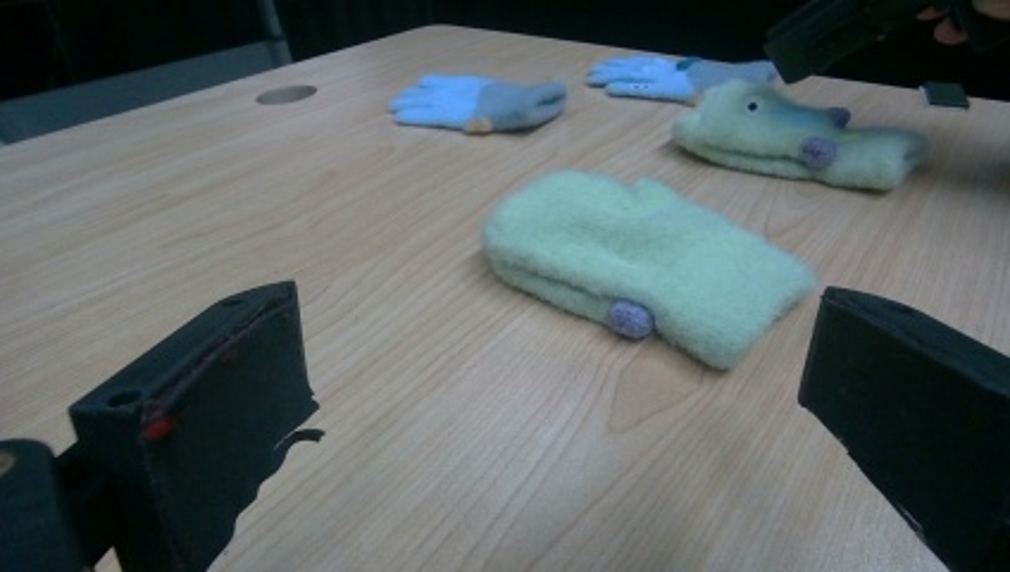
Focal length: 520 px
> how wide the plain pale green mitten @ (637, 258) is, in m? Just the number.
0.106
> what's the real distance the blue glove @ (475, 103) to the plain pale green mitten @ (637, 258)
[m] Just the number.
0.211
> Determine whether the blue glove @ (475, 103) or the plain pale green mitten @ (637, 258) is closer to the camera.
plain pale green mitten
